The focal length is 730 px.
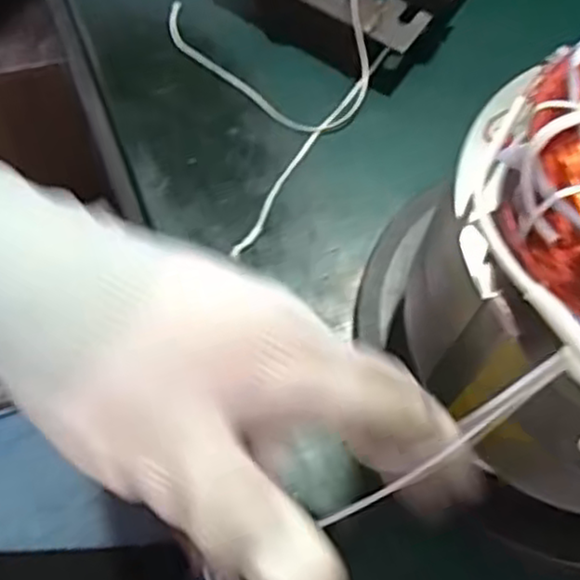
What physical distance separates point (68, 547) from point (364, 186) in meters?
0.30

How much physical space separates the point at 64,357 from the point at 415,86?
0.31 meters

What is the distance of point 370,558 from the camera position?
31.8cm

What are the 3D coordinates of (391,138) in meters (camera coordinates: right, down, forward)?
(0.060, -0.089, 0.420)

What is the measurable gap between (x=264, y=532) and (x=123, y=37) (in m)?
0.33

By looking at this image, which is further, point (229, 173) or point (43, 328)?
point (229, 173)

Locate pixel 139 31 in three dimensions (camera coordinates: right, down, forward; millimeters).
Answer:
(-92, -158, 433)

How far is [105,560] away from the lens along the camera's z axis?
0.50m

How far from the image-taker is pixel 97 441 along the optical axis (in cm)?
19.4

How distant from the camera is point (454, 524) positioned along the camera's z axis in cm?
32.0

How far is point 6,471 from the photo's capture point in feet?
1.66

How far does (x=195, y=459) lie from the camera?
19.6 centimetres

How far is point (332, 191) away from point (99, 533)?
0.28 m

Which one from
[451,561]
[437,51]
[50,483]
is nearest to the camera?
[451,561]

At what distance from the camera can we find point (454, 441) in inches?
9.23

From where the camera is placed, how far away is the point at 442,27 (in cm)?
45.4

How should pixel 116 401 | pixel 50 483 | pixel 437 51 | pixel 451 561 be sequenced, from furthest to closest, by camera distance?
pixel 50 483
pixel 437 51
pixel 451 561
pixel 116 401

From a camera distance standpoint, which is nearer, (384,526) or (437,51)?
(384,526)

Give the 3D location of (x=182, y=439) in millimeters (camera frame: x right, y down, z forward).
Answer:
(-27, 37, 196)

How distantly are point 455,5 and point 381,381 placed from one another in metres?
0.33

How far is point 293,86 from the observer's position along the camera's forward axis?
0.42 meters

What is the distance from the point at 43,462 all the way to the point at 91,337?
0.35m

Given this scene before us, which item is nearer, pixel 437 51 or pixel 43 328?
pixel 43 328
